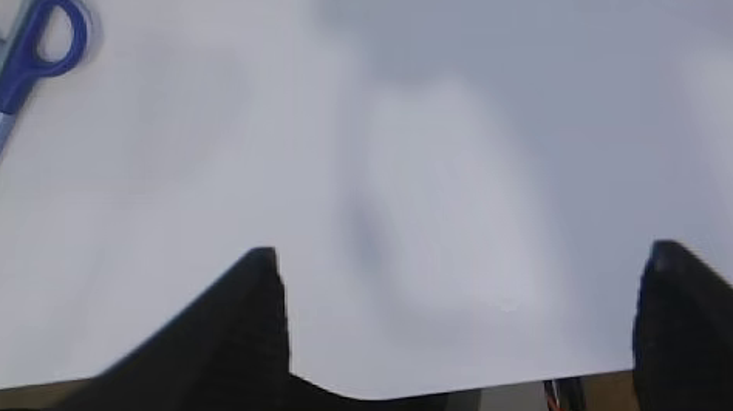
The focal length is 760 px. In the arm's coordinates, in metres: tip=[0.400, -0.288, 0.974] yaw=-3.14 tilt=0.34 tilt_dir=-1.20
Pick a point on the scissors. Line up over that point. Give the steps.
Scissors: pixel (13, 70)
Spot straight below the gripper: (506, 120)
Gap right in the image ≈ -0.205 m
Gap up in the image ≈ 0.019 m
Image right, in the arm's axes = (cos(yaw), sin(yaw)) = (cos(-3.14), sin(-3.14)) = (-1.000, -0.002)
Image up, in the arm's axes = (-sin(yaw), cos(yaw)) = (0.002, -1.000)
Move = gap right × image right + gap up × image up = -0.205 × (-1.000, -0.002) + 0.019 × (0.002, -1.000) = (0.205, -0.019) m
New position = tip + move = (0.400, -0.288) + (0.205, -0.019) = (0.605, -0.307) m
Length of the move = √(0.205² + (-0.019)²) = 0.206 m
Lined up already (within 0.02 m)? 0.206 ≥ 0.02, so no
